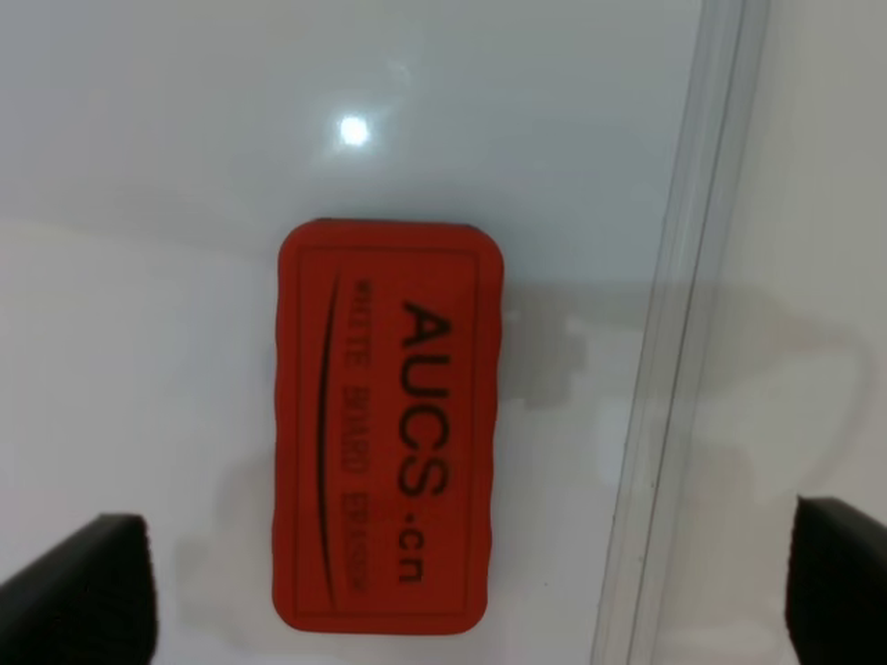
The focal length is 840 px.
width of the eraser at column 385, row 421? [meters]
0.06 m
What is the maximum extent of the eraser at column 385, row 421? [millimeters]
110 mm
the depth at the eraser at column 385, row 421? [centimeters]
22 cm
